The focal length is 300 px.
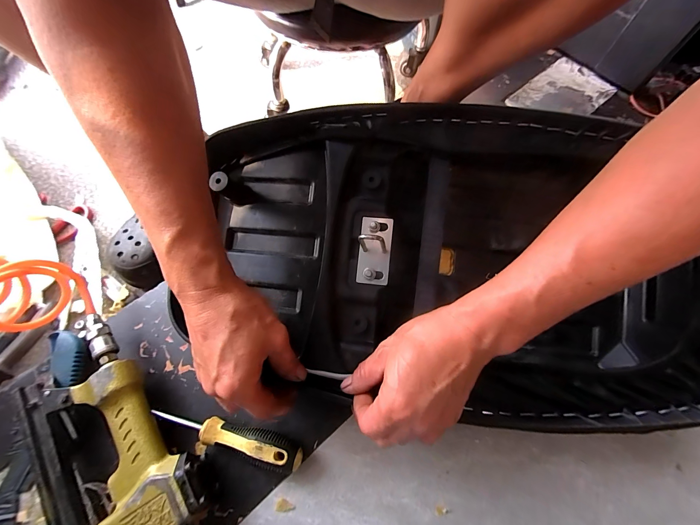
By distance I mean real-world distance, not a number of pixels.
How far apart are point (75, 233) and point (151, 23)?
0.453 meters

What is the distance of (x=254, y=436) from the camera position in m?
0.300

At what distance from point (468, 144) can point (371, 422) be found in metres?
0.265

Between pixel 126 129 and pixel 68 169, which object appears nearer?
pixel 126 129

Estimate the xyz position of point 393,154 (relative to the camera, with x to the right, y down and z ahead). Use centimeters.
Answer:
(4.4, -10.9, 30.1)

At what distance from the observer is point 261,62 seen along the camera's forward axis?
651 mm

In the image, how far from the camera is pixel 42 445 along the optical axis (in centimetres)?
28.7

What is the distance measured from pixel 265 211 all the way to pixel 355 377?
0.193 meters

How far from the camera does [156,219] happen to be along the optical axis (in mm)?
207

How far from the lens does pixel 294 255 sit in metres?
0.317

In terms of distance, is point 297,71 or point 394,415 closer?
point 394,415

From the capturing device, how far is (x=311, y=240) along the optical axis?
0.318m

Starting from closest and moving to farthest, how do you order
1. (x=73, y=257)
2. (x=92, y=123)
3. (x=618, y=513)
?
(x=92, y=123), (x=618, y=513), (x=73, y=257)

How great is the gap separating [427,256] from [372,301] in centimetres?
6.9

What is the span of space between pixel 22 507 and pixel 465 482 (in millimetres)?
450

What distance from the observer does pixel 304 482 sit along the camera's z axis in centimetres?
30.7

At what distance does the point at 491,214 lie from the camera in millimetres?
320

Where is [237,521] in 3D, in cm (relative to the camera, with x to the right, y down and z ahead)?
(-11.1, 25.7, 29.5)

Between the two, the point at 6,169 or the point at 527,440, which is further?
the point at 6,169

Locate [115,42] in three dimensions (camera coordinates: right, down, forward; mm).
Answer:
(-143, -134, 182)

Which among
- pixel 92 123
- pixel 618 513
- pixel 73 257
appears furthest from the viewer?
pixel 73 257

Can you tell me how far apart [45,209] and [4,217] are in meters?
0.048

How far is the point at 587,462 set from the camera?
1.011 feet
